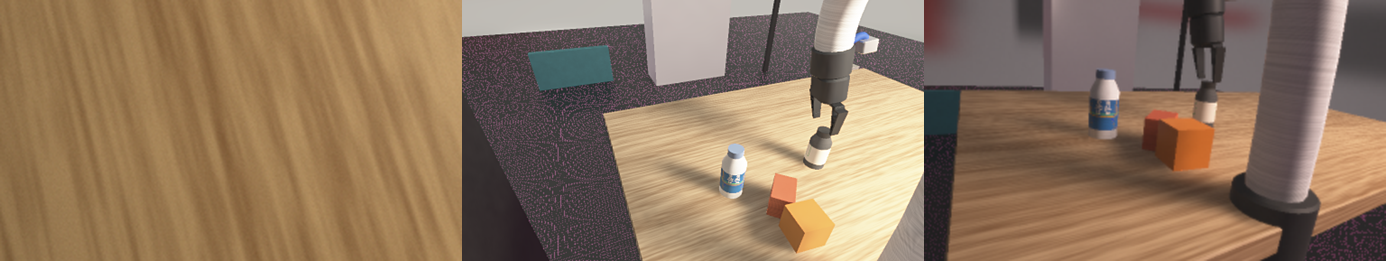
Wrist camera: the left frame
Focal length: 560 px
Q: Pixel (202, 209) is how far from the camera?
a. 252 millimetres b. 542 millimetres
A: a
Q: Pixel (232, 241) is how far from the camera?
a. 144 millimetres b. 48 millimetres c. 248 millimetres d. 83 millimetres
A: c
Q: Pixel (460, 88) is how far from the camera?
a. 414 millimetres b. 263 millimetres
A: b
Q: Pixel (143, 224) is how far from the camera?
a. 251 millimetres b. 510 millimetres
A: a
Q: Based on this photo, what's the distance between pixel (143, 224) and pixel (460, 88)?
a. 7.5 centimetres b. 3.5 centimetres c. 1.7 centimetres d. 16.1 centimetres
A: d
